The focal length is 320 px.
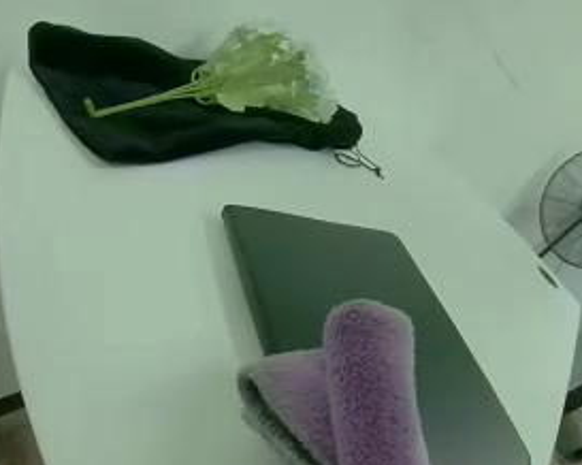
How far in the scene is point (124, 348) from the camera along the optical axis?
125 mm

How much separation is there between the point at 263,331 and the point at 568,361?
1.403 ft

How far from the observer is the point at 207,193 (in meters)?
0.239

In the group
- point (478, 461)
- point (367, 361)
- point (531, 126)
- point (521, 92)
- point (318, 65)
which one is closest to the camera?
point (367, 361)

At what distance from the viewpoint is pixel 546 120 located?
1168mm

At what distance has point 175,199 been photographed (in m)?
0.219

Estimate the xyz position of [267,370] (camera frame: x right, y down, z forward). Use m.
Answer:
(-0.010, 0.047, 0.107)

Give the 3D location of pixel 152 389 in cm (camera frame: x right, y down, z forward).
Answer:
(-5.7, 5.8, 11.6)

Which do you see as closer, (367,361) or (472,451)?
(367,361)

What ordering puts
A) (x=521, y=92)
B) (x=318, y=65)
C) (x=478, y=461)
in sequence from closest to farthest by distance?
(x=478, y=461) < (x=318, y=65) < (x=521, y=92)

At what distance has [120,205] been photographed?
19.3 cm

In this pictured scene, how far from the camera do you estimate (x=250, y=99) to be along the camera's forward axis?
0.348 m

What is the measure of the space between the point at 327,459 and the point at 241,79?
0.357 m

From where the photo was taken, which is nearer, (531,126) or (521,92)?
(521,92)

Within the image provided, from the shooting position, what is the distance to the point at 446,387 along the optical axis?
15.9 centimetres

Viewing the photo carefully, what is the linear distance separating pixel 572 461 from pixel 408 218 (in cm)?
230.8

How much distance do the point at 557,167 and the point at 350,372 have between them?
2.345 m

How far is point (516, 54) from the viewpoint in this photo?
0.770 meters

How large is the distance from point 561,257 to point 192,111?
2.281 meters

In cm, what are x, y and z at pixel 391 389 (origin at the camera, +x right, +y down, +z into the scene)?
(2.9, 4.6, 8.5)

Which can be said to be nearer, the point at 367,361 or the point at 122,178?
the point at 367,361

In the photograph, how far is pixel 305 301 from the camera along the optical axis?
171mm

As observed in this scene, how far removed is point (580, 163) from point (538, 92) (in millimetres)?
1070
